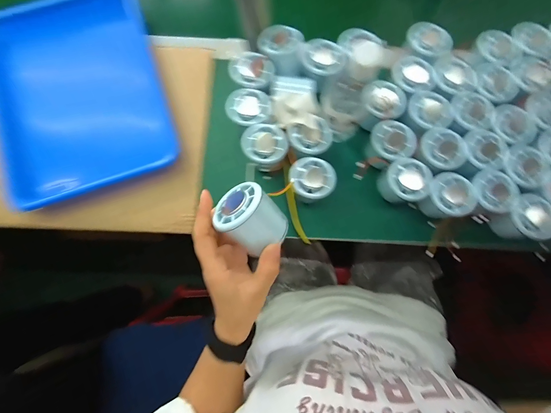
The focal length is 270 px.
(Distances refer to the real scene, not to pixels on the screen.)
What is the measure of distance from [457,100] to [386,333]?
37.8 cm

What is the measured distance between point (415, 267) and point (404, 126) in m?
0.325

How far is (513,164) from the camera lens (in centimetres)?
37.1

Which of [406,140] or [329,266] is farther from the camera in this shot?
[329,266]

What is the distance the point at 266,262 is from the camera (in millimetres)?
271

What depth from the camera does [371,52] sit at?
40.5 centimetres

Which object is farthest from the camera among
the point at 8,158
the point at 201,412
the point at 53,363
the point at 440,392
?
the point at 53,363

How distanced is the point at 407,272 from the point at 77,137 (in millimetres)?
702

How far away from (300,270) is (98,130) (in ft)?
1.645

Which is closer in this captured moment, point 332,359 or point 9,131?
point 332,359

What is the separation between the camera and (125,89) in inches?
23.20

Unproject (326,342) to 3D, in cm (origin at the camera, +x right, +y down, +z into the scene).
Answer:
(7.3, 18.9, 38.5)

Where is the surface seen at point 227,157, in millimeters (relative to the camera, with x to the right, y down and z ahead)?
(-75, -78, 438)

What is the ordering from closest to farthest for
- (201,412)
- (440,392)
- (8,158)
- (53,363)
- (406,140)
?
(440,392) < (201,412) < (406,140) < (8,158) < (53,363)

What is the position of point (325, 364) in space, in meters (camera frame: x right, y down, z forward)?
(0.061, 0.190, 0.331)

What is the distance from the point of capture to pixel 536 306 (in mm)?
621

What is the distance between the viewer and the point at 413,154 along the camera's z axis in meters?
0.380

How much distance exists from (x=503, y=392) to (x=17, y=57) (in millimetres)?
1295

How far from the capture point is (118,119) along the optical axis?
588 millimetres

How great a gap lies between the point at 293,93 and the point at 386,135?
0.474 feet

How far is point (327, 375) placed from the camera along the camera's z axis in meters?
0.306

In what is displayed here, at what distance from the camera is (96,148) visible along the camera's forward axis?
1.834 feet

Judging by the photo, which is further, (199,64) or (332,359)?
(199,64)
